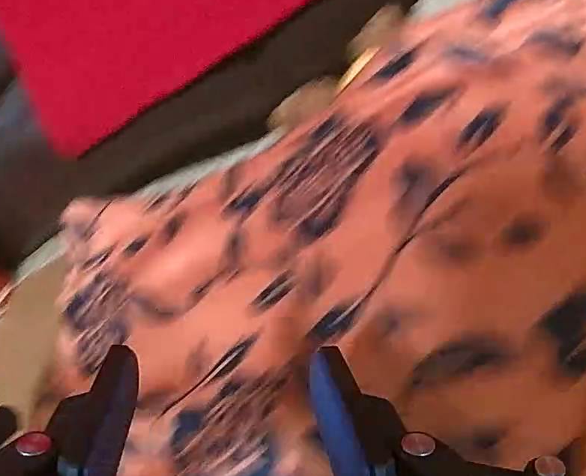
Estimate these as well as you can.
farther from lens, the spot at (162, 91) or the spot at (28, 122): the spot at (28, 122)
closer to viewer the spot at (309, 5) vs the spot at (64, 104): the spot at (309, 5)
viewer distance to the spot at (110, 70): 0.405 metres
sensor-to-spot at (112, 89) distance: 0.417 metres
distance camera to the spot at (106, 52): 0.395 metres
